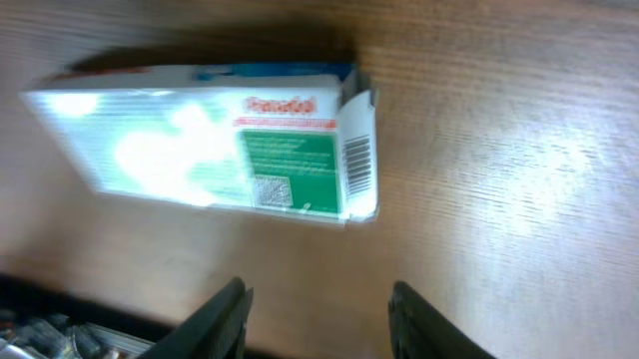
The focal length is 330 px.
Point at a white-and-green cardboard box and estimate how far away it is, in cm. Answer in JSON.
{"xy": [241, 136], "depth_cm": 9.8}
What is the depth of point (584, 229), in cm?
11.9
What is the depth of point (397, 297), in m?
0.085
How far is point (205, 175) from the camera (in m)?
0.114
